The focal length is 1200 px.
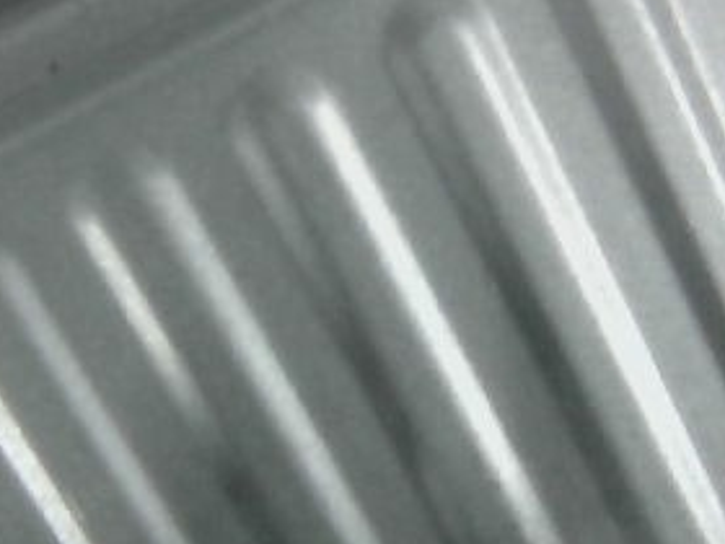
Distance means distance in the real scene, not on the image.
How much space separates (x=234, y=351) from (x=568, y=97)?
50mm

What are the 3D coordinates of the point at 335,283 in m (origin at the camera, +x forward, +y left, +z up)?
(0.145, 0.003, -0.001)

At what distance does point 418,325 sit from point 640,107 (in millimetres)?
38

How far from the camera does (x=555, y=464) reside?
0.15 m

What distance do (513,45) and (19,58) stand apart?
5.7 cm

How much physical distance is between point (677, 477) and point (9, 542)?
3.29 inches

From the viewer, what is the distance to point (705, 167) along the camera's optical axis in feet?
0.48

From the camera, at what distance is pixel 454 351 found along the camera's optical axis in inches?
5.80

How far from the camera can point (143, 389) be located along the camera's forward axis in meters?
0.14

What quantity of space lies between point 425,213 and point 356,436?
29 millimetres

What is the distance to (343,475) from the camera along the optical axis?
0.15 m

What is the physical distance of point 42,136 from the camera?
0.459ft

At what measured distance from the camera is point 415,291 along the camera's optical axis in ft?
0.48

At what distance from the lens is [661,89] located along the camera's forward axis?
0.474 ft

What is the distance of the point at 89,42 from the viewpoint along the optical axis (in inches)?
5.46

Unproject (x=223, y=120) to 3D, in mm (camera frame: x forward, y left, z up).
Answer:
(141, 16, 18)

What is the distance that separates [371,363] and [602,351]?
2.9cm

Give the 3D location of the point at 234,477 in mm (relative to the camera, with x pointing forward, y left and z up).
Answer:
(147, 16, -25)
